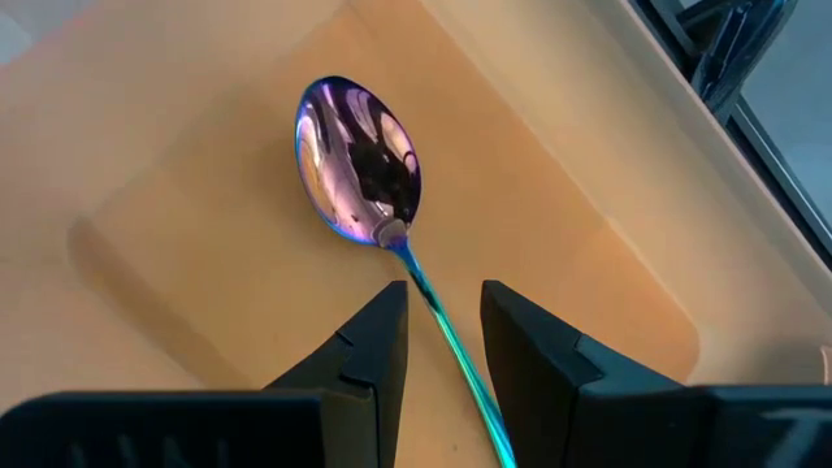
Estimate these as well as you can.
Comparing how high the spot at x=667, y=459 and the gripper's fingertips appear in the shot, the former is lower.
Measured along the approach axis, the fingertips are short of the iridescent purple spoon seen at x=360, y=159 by 1.8 inches.
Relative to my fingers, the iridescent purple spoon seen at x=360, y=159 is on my left.
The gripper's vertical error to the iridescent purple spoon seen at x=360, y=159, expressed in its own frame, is 1.1 inches up.
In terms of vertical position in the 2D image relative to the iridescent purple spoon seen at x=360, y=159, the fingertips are further down.
